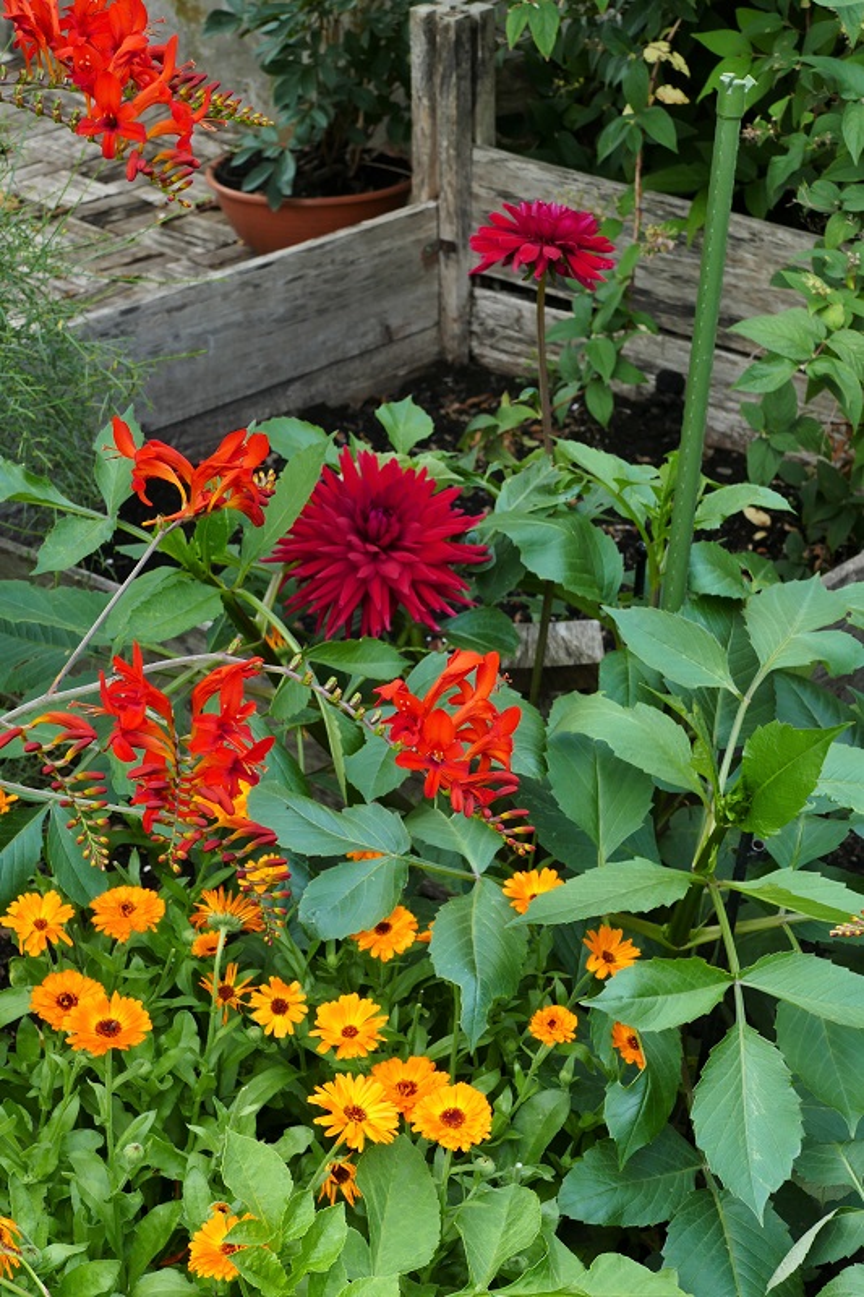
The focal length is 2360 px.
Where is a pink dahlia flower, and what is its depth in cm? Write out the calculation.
Pixel: (376, 547)
Edge pixels: (268, 561), (479, 521)
Apparent size = √((479 - 268)² + (561 - 521)²) = 215 px
Real size ≈ 14.9 cm
Depth = focal length · real size / apparent size = 2360 · 14.9 / 215 = 163.6 cm
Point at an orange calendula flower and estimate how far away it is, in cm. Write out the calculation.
Pixel: (355, 1111)
Edge pixels: (316, 1088), (394, 1134)
Apparent size = √((394 - 316)² + (1134 - 1088)²) = 91 px
Real size ≈ 5.4 cm
Depth = focal length · real size / apparent size = 2360 · 5.4 / 91 = 140.0 cm
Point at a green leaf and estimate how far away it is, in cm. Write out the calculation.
Pixel: (748, 1116)
Edge pixels: (738, 1022), (759, 1219)
Apparent size = √((759 - 738)² + (1219 - 1022)²) = 198 px
Real size ≈ 11.4 cm
Depth = focal length · real size / apparent size = 2360 · 11.4 / 198 = 135.9 cm
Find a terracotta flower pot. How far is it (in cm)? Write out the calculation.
Pixel: (299, 213)
Edge pixels: (226, 216), (407, 200)
Apparent size = √((407 - 226)² + (216 - 200)²) = 182 px
Real size ≈ 23.6 cm
Depth = focal length · real size / apparent size = 2360 · 23.6 / 182 = 306.0 cm
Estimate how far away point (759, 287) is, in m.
2.52
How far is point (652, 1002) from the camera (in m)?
1.37
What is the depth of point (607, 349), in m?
2.48
